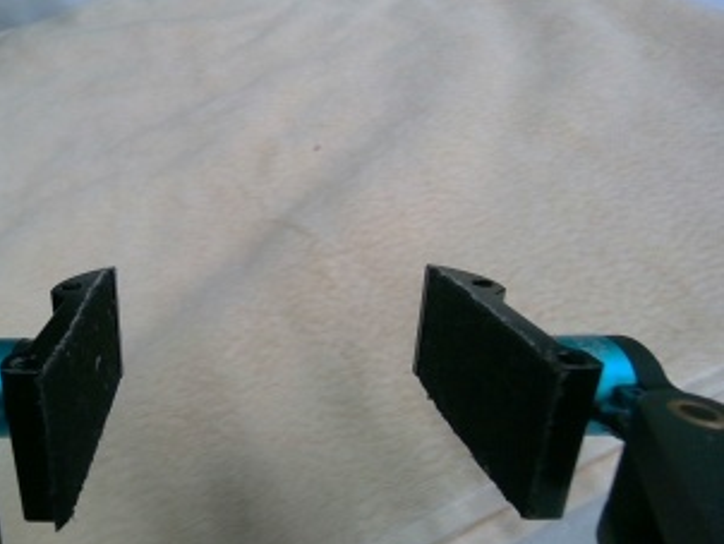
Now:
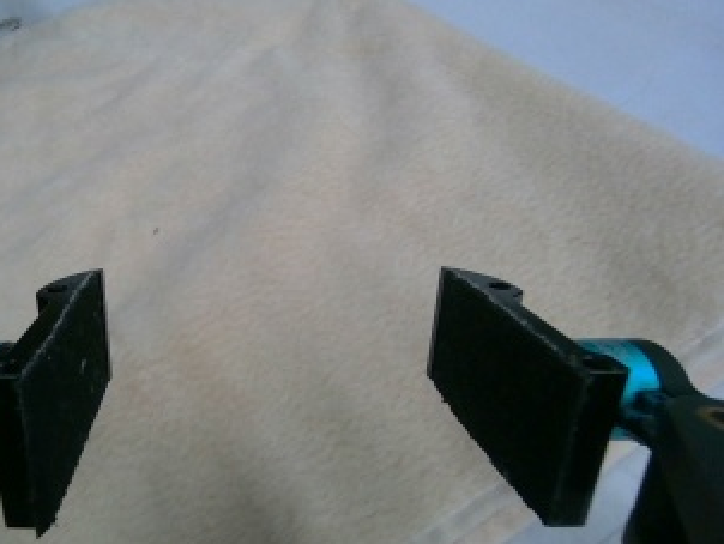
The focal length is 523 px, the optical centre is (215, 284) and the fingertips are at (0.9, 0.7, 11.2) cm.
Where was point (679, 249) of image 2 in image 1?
out of view
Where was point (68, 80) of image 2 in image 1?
[208, 20]
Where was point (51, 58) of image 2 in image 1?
[187, 3]
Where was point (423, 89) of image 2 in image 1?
[583, 25]
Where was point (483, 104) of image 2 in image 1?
[649, 39]
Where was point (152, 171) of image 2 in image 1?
[305, 99]
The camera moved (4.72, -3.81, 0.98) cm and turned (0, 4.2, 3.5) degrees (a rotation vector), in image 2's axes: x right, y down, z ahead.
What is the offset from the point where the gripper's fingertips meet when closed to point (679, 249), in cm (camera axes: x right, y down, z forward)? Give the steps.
In image 1: out of view, so can't triangulate
Depth ≈ 17.2 cm
Right of the camera ≈ 15.5 cm
Down from the camera ≈ -1.2 cm
Offset = (right, down, depth) - fingertips = (15.5, -1.2, 17.2) - (0.9, 0.7, 11.2) = (14.6, -1.9, 6.0) cm
Between the fingers? no
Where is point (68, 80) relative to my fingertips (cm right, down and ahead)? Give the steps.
In image 1: (208, 20)
Lens distortion: small
With the camera's turn undone = (208, 20) rotated by (0, -4.2, -3.5) degrees = (153, 21)
Shift in x = 153 - 68 = 85 px
Pixels from centre = 153 - 215 = -62 px
Depth = (focal length × move right - pixels from centre × move ahead) / shift = (523 × 4.72 - (-62) × 0.98) / 85 = (2468.56 - (-60.76)) / 85 = 2529.32 / 85 = 29.8 cm
Right of the camera = (x - centre x) × depth / focal length = (68 - 215) × 29.8 / 523 = -8.4 cm
Down from the camera = (y - centre y) × depth / focal length = (80 - 284) × 29.8 / 523 = -11.6 cm
Offset = (right, down, depth) - fingertips = (-8.4, -11.6, 29.8) - (0.9, 0.7, 11.2) = (-9.3, -12.3, 18.6) cm
Between the fingers? no
